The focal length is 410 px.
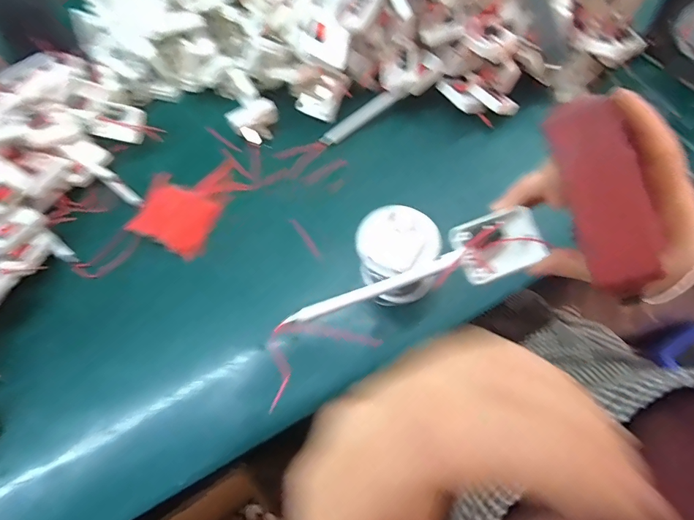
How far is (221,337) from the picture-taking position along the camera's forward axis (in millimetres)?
468

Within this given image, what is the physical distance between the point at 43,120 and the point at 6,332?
218 millimetres

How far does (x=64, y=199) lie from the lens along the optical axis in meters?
0.45

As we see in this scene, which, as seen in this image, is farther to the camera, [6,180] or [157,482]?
[6,180]

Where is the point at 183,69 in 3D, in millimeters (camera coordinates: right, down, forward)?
(-188, -223, 496)

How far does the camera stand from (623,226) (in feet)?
0.53

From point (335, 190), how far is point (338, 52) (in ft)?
0.47

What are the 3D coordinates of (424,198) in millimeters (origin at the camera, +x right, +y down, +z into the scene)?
(95, -74, 490)

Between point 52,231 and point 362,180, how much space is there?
0.33 m

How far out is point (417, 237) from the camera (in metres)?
0.34

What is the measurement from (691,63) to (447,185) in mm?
308

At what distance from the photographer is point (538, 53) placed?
42.5 cm

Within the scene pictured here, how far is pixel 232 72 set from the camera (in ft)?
1.57

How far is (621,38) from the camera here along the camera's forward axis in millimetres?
470

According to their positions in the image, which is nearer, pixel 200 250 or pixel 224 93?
pixel 200 250

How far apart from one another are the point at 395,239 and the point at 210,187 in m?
0.23

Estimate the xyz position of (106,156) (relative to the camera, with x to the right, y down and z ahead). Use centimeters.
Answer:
(-26.5, -11.5, 47.7)

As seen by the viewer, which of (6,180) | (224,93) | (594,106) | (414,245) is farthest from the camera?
(224,93)

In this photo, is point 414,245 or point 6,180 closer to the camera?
point 414,245

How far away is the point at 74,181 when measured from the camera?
464mm

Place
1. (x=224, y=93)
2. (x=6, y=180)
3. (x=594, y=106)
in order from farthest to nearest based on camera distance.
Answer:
(x=224, y=93) > (x=6, y=180) > (x=594, y=106)

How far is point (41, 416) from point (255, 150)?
33.4 centimetres

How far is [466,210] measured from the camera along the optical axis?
488mm
